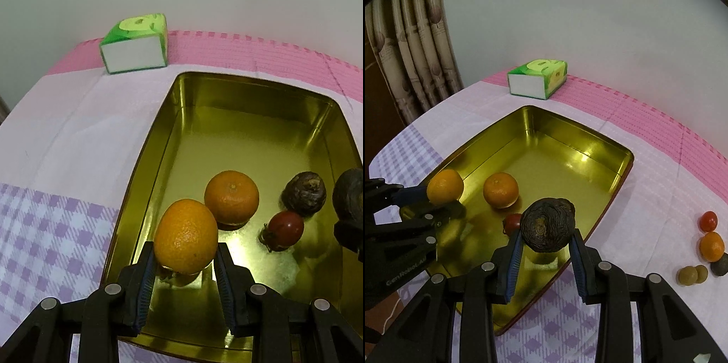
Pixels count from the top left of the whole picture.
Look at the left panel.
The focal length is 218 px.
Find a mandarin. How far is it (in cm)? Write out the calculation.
Position in the image: (232, 196)
Edge pixels: (218, 173), (246, 223)
Size in pixels = √((246 - 218)² + (223 - 173)²) = 57 px
True size ≈ 4.2 cm
Distance = focal length × true size / size in pixels = 218 × 4.2 / 57 = 16.1 cm
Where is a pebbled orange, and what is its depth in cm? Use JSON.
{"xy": [186, 236], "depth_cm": 10.0}
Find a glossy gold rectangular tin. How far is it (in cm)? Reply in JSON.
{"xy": [254, 121], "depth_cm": 22.3}
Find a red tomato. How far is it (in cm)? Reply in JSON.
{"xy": [285, 231], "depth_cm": 14.1}
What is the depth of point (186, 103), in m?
0.230
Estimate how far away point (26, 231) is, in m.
0.175
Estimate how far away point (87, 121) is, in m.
0.243
